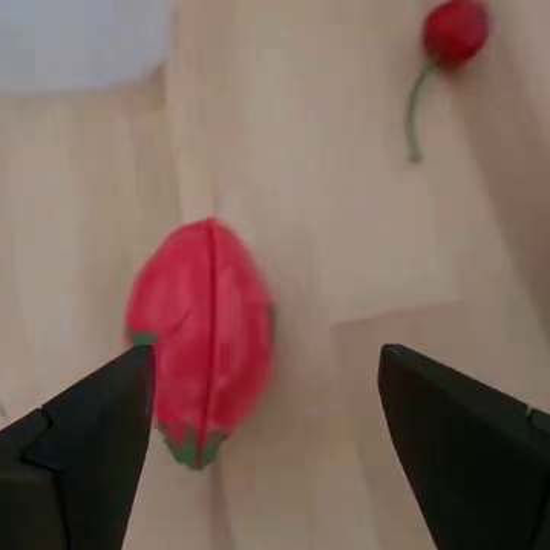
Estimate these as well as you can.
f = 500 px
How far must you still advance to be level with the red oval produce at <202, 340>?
2.8cm
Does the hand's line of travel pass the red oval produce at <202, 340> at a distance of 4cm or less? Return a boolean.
true
